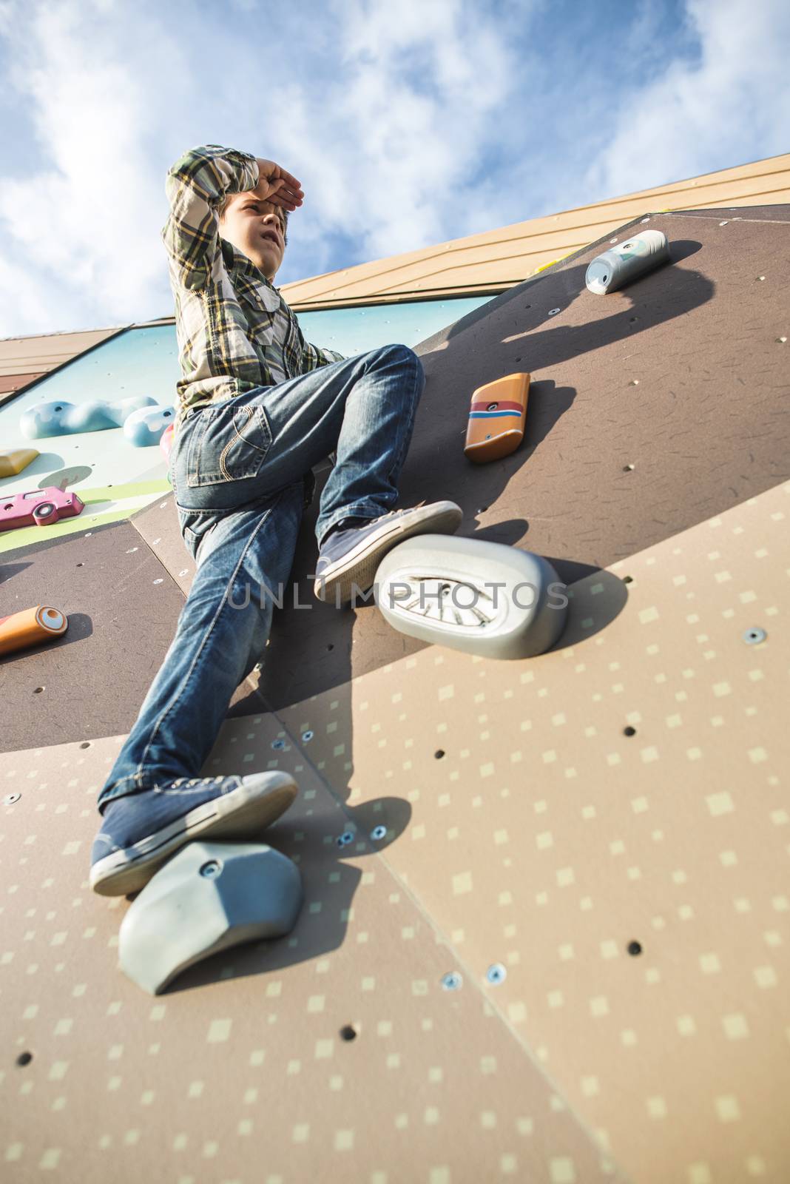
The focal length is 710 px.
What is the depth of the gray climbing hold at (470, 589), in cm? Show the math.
Edges: (376, 572), (567, 619)
Physical span: about 30.7 cm
Span in pixels = sqrt((567 - 376)^2 + (619 - 572)^2) = 197 px
Depth = focal length * physical span / span in pixels = 710 * 30.7 / 197 = 110.6 cm
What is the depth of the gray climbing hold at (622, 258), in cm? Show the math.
Edges: (585, 286), (667, 239)
Physical span: about 27.6 cm
Span in pixels = sqrt((667 - 585)^2 + (286 - 239)^2) = 95 px
Depth = focal length * physical span / span in pixels = 710 * 27.6 / 95 = 206.3 cm
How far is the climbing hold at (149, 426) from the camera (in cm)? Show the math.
Edges: (124, 423), (173, 423)
Physical span: about 20.1 cm
Span in pixels = 173 - 124 = 49 px
Depth = focal length * physical span / span in pixels = 710 * 20.1 / 49 = 291.2 cm
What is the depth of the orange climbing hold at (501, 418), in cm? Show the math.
Edges: (502, 377), (491, 462)
Physical span: about 19.5 cm
Span in pixels = sqrt((502 - 491)^2 + (462 - 377)^2) = 86 px
Depth = focal length * physical span / span in pixels = 710 * 19.5 / 86 = 161.0 cm
